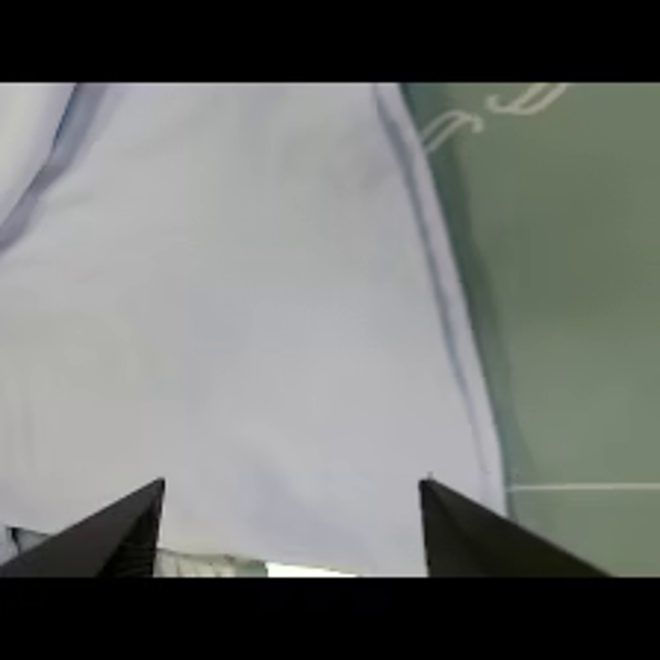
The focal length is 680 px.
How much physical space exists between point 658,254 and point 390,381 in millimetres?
99

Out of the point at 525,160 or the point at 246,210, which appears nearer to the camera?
the point at 525,160

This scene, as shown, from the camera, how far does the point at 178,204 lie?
0.295 meters

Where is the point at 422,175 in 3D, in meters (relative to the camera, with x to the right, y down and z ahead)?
(0.044, -0.061, 0.216)

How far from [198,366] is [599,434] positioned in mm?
178

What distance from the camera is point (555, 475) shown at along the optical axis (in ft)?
0.714

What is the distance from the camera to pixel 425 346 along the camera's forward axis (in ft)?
0.768

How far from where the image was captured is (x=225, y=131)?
0.265m

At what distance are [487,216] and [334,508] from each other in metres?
0.139

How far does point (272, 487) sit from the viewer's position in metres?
0.309

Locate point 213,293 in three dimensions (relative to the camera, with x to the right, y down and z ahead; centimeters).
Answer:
(-3.2, -3.2, 29.7)

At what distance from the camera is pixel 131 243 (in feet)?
1.064

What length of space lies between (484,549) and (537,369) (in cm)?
8.0

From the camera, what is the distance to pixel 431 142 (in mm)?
211

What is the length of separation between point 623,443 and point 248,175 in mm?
163

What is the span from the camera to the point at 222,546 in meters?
0.348

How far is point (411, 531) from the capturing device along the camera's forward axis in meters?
0.263

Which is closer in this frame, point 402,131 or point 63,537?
point 63,537

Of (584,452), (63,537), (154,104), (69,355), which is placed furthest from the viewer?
(69,355)

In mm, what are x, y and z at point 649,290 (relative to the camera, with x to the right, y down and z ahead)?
(97, -21, 182)

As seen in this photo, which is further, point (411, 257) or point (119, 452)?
point (119, 452)

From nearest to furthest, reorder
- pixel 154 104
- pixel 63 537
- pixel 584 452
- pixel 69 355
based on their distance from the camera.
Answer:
pixel 63 537 → pixel 584 452 → pixel 154 104 → pixel 69 355

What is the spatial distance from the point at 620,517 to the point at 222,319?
0.565 ft
